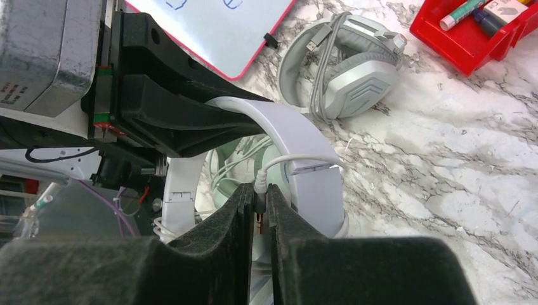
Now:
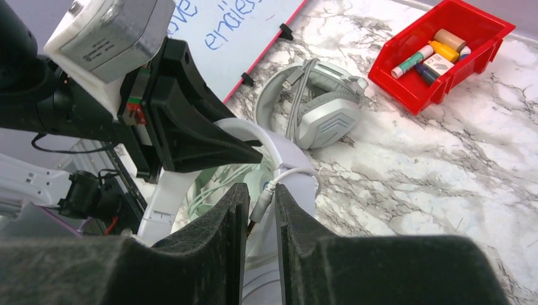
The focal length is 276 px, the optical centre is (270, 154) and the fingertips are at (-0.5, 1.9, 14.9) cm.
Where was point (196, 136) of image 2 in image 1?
[189, 128]
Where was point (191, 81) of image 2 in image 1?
[169, 64]
